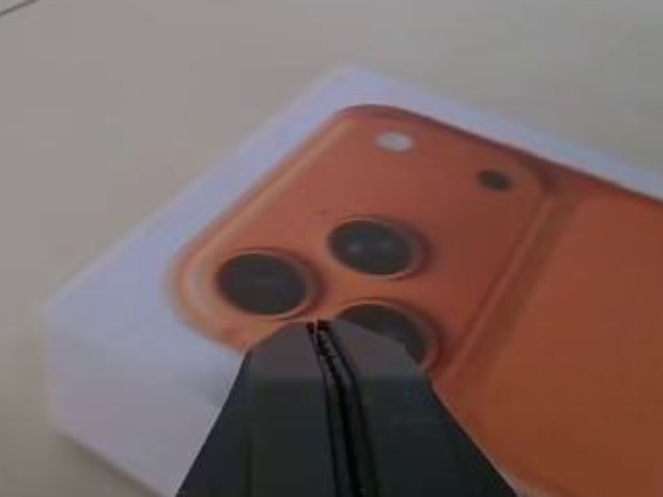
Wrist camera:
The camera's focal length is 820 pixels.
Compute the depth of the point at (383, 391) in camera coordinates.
7.6 centimetres.
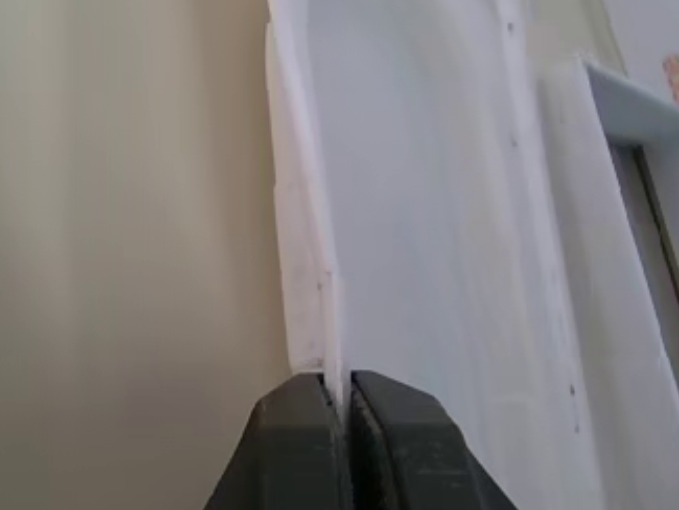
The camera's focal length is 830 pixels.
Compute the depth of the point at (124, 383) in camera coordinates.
9.7 centimetres.
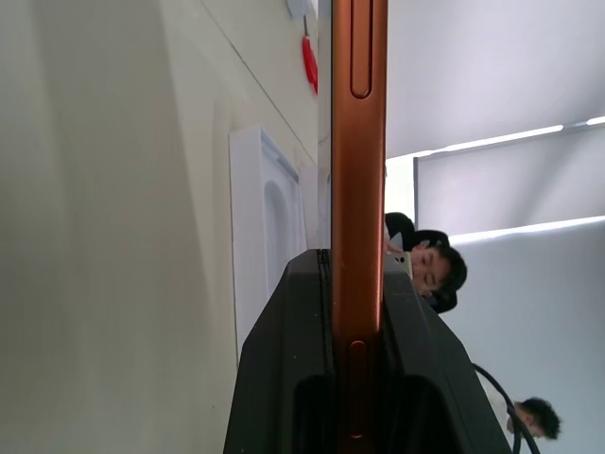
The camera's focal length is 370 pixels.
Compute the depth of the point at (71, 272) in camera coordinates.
11.2 centimetres.
